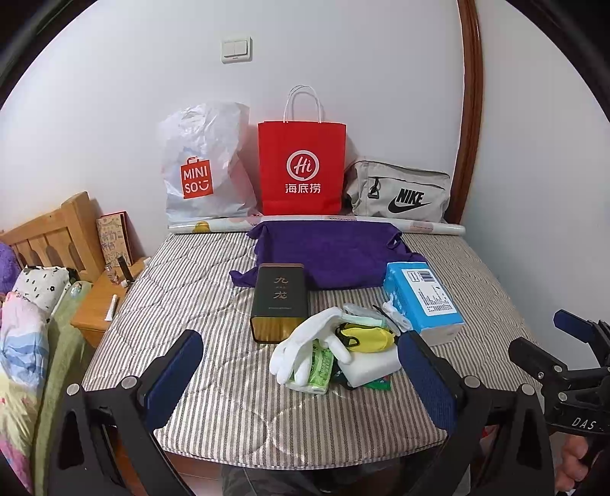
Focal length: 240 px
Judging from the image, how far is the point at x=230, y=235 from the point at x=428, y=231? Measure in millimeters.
565
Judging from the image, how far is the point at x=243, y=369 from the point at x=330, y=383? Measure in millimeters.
122
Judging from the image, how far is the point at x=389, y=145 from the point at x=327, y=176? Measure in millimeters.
276
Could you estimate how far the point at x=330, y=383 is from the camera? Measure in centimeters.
28.4
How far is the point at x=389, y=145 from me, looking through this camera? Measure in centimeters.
66.2
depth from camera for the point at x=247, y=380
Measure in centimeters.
28.3
